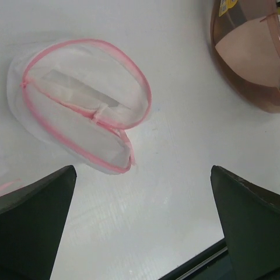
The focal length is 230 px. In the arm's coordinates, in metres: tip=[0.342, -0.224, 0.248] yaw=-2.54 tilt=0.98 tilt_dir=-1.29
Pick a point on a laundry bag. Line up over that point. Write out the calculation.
Laundry bag: at (82, 108)
Where the gripper would land: (79, 157)
Gap right in the image: about 0.003 m
Gap up in the image: about 0.079 m
Image right, in the arm's axes = (cos(yaw), sin(yaw)) = (cos(-2.54), sin(-2.54)) = (-0.824, -0.566)
Image up, in the arm's axes = (-sin(yaw), cos(yaw)) = (0.566, -0.824)
Move = gap right * image right + gap up * image up = 0.003 * (-0.824, -0.566) + 0.079 * (0.566, -0.824) = (0.042, -0.067) m
New position = tip + move = (0.342, -0.224) + (0.042, -0.067) = (0.384, -0.291) m
Distance to move = sqrt(0.042^2 + (-0.067)^2) = 0.079 m
Already lined up (within 0.02 m)? 0.079 >= 0.02, so no
